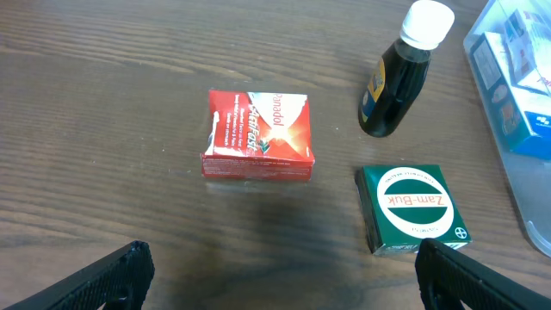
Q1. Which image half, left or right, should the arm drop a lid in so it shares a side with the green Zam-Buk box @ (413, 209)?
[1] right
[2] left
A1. 1

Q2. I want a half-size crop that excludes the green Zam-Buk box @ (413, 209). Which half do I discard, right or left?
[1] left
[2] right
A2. 2

